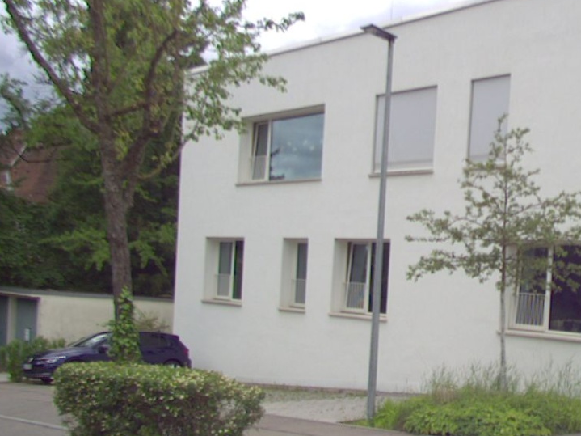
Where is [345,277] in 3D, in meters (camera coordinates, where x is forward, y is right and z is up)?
(20.76, 1.42, -1.46)

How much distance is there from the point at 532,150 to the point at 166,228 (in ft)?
67.6

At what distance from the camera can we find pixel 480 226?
13574 mm

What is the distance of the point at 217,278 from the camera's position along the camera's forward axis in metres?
25.6

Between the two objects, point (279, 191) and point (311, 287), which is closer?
point (311, 287)

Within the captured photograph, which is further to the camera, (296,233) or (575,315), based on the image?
(296,233)

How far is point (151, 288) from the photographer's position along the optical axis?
3515 centimetres

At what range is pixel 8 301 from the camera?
30640mm

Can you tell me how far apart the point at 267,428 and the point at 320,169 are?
32.5 feet

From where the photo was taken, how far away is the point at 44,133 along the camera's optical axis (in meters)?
32.5

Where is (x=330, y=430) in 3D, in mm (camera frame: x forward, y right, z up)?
(11584, 575, -2972)

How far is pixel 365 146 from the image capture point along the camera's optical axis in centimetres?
1987

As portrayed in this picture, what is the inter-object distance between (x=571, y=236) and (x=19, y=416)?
9804 mm

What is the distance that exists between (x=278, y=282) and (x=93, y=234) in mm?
12055

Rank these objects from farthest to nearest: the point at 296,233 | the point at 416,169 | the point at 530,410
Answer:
1. the point at 296,233
2. the point at 416,169
3. the point at 530,410

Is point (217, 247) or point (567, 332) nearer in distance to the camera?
point (567, 332)

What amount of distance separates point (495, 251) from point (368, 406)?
150 inches

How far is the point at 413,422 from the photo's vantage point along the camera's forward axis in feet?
36.4

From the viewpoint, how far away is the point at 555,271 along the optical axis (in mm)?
12906

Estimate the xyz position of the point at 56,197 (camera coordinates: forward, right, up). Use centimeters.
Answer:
(4107, -1051, 77)

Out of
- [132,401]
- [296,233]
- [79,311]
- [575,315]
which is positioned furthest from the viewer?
[79,311]

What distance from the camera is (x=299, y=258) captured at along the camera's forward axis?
22761 millimetres

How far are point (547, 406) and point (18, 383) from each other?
16.7 metres
